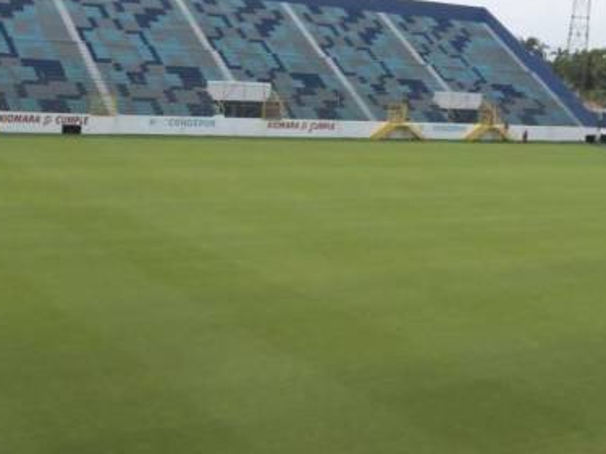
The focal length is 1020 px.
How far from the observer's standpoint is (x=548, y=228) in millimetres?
27159

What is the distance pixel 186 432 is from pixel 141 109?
33.3 metres

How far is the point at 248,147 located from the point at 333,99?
1157 centimetres

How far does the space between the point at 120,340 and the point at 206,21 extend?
130 ft

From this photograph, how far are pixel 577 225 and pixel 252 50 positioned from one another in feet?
89.1

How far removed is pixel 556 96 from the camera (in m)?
59.1

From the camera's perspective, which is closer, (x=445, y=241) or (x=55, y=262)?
(x=55, y=262)

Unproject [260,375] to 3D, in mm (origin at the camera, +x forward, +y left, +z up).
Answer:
(14226, 589, -2027)

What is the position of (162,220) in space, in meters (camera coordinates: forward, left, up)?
(23.75, 3.29, 0.15)

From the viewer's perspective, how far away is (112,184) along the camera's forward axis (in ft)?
92.3

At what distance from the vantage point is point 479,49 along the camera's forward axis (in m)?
61.5

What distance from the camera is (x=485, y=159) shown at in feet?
141

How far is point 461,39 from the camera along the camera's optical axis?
203 ft

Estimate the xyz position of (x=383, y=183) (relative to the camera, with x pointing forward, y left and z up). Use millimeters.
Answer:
(32902, -2556, 1416)

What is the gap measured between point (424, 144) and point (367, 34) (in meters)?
13.1

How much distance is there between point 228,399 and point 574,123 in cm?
4754

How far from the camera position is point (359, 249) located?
22467 millimetres

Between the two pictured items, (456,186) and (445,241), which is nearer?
(445,241)

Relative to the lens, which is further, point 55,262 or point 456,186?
point 456,186

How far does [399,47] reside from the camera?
190 feet

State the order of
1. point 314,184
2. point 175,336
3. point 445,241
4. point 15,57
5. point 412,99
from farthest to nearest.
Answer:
point 412,99 > point 15,57 > point 314,184 > point 445,241 > point 175,336

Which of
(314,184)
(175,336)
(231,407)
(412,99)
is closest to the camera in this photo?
(231,407)

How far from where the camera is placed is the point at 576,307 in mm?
19281
